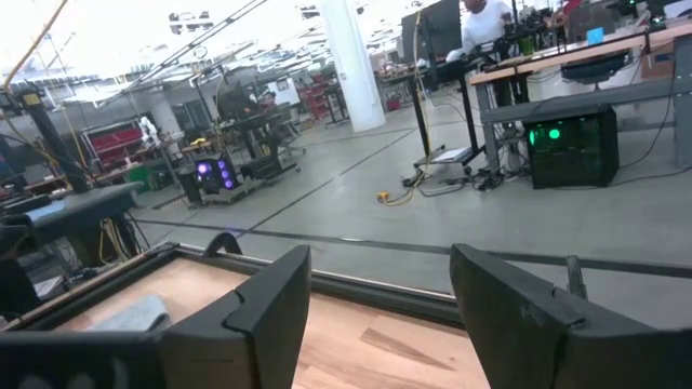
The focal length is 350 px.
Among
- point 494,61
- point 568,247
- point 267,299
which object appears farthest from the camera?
point 494,61

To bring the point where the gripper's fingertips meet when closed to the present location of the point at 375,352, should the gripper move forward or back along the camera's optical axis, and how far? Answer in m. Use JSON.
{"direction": "forward", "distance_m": 0.232}

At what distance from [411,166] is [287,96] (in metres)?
2.681

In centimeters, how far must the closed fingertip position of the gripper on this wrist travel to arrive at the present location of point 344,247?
246.0

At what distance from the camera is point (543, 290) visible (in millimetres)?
73

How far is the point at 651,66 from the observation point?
229.8 centimetres

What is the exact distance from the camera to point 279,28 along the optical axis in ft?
18.445

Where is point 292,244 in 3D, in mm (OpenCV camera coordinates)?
(-443, 400, 2843)

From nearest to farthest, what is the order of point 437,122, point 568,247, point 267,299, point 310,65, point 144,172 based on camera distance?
1. point 267,299
2. point 568,247
3. point 437,122
4. point 144,172
5. point 310,65

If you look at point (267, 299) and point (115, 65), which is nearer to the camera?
point (267, 299)

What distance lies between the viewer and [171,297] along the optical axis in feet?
1.914

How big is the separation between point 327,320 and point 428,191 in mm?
2740

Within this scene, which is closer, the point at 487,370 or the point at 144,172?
the point at 487,370

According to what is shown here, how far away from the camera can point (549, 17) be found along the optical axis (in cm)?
285.8

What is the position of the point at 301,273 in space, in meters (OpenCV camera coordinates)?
(-0.012, 0.020, 0.090)

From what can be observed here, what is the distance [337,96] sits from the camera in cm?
602.9

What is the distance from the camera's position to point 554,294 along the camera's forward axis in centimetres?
7.0

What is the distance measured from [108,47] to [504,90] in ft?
16.848

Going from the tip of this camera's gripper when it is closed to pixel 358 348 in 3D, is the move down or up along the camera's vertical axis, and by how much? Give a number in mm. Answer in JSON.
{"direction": "down", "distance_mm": 136}

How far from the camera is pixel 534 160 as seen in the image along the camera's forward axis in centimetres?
243.9

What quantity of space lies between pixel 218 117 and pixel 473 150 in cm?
335.9

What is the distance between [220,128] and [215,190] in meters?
0.853

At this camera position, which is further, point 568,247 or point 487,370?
point 568,247

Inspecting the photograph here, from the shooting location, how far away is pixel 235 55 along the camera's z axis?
5.336 metres

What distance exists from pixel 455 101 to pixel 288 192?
2.735m

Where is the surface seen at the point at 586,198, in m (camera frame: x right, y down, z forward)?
(1.468, 0.018, 2.133)

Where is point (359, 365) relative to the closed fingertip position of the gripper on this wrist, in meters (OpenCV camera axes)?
(0.001, 0.143, 0.222)
